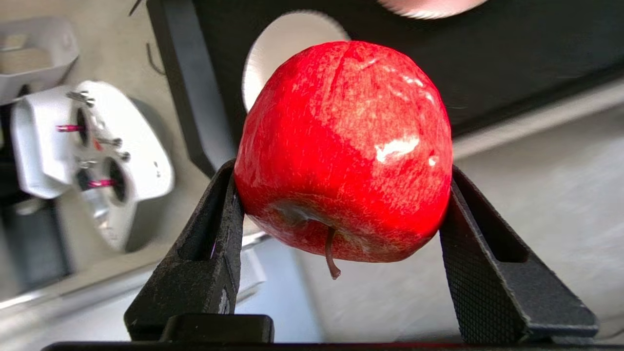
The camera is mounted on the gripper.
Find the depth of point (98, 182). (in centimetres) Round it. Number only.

34

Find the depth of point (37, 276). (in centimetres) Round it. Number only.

55

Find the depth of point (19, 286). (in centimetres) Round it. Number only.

58

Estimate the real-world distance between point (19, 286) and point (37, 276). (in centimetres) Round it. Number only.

7

